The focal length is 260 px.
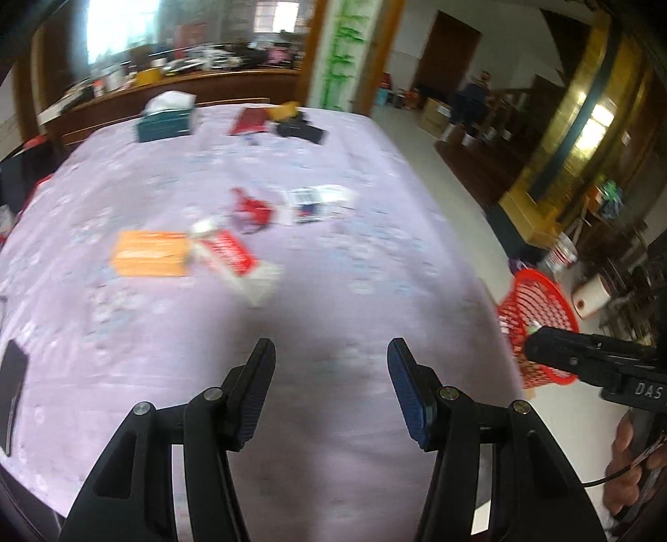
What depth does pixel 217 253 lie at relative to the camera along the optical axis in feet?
0.78

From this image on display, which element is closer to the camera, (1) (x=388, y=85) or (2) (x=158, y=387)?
(2) (x=158, y=387)

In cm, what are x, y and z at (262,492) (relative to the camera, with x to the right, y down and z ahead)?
(-5.6, 17.4, 14.7)

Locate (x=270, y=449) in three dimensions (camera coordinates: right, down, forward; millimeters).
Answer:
(-51, 142, 174)

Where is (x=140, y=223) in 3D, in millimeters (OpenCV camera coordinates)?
(-269, -75, 281)

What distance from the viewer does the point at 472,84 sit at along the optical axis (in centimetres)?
184.1

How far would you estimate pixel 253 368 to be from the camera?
0.09 meters

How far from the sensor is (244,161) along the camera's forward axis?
15.77 inches

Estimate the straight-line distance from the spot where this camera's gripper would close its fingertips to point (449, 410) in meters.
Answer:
0.07

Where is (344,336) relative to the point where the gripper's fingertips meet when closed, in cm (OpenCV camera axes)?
(1.3, 2.4, 12.0)

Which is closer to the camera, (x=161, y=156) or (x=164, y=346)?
(x=164, y=346)

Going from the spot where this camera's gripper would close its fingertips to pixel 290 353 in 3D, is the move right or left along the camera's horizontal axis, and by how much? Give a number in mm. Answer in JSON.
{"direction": "left", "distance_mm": 38}

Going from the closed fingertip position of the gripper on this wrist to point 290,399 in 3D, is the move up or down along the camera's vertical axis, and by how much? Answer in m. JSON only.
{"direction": "down", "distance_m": 0.072}

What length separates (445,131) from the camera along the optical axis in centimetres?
272.9

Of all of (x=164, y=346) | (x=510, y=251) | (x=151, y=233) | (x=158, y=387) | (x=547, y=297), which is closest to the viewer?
(x=158, y=387)

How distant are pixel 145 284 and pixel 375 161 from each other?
0.46m

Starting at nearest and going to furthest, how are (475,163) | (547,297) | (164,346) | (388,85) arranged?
1. (164,346)
2. (547,297)
3. (475,163)
4. (388,85)

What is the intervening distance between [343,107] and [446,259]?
3.025 ft

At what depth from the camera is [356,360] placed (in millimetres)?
236

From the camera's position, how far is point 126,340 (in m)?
0.19

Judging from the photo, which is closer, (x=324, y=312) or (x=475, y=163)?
(x=324, y=312)

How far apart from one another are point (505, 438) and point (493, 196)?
2503 millimetres

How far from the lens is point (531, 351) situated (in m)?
0.12

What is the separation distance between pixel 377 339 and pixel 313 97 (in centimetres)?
101.9

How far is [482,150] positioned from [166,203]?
3.13m

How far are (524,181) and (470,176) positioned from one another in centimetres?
78.2

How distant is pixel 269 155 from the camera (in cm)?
42.4
